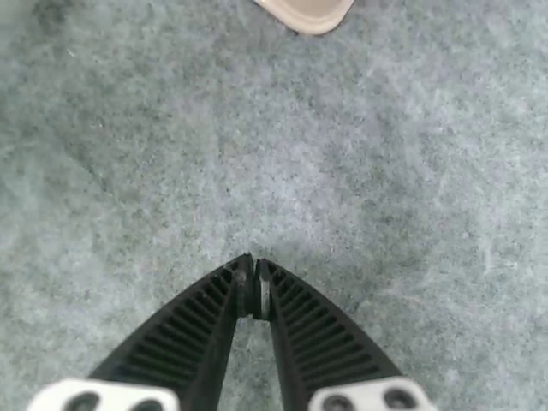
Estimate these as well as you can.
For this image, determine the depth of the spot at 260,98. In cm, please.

I'd say 16.1 centimeters.

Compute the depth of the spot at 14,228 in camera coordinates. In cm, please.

It's about 12.8 centimeters away.

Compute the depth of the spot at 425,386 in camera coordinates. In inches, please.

Close to 6.4 inches.

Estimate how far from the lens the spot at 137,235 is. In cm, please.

Approximately 13.9 centimeters.

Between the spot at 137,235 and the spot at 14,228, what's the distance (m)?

Approximately 0.039 meters.

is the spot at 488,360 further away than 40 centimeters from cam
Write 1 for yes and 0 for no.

0

